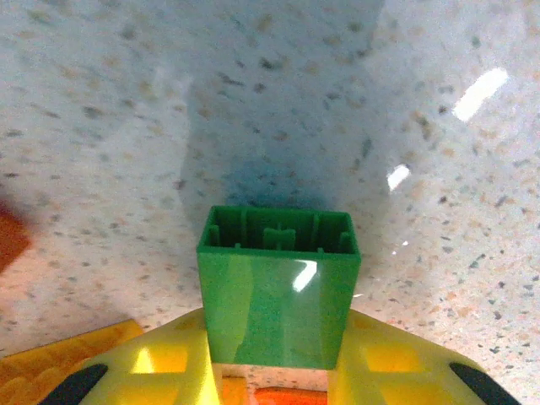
I'm about to grab the small green plastic brick at column 278, row 269. How wide is it? Answer in inches. Use a full sentence. The physical width of the small green plastic brick at column 278, row 269 comes out to 1.3 inches.
